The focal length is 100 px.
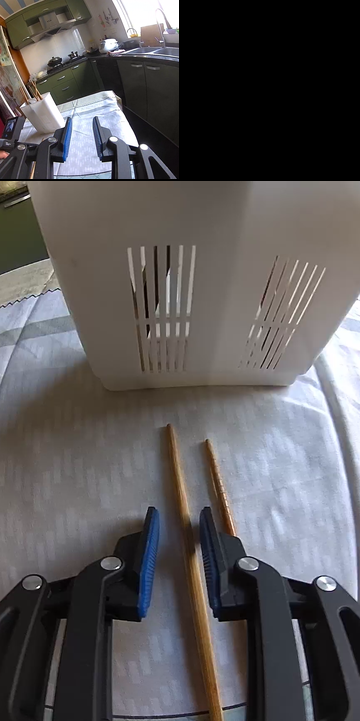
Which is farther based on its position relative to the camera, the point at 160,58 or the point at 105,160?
the point at 160,58

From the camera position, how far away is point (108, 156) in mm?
65

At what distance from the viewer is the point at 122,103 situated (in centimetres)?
143.0

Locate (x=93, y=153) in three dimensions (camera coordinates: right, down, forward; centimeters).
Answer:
(1.5, 18.3, 24.8)

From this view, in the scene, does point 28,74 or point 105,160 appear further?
point 28,74

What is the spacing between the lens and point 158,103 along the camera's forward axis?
0.725 m

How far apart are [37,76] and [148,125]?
6.759ft

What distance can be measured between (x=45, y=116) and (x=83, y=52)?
7.170ft

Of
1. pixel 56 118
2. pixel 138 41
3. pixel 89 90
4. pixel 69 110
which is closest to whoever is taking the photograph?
pixel 56 118

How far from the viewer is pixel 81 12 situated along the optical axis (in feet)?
5.667

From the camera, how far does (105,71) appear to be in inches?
58.14

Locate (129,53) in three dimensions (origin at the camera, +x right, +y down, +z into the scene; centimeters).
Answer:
(45.2, -40.8, 103.0)

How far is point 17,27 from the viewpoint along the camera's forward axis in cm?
137.0

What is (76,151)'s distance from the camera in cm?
27.1

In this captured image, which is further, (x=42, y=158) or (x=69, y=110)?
(x=69, y=110)

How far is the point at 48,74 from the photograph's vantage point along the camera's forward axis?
1793 millimetres

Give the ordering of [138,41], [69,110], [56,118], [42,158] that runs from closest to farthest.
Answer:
1. [42,158]
2. [56,118]
3. [69,110]
4. [138,41]

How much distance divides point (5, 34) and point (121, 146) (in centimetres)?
237.6

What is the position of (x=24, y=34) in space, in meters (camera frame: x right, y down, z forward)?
(-1.239, -1.130, 1.489)

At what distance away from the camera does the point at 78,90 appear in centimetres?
201.6

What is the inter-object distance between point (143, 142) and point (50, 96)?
0.985 metres

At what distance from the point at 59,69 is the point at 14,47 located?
107.5 centimetres

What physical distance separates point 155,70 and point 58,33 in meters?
2.216
